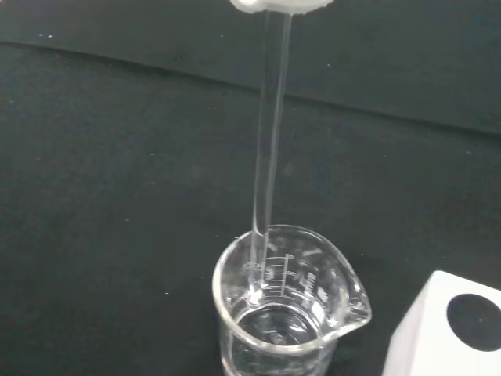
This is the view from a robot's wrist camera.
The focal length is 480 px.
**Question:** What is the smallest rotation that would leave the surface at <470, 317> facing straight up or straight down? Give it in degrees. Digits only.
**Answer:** 7

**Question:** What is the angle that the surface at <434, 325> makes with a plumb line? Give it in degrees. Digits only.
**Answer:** 72

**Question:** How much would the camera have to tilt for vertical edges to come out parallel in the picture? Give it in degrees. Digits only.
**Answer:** 50

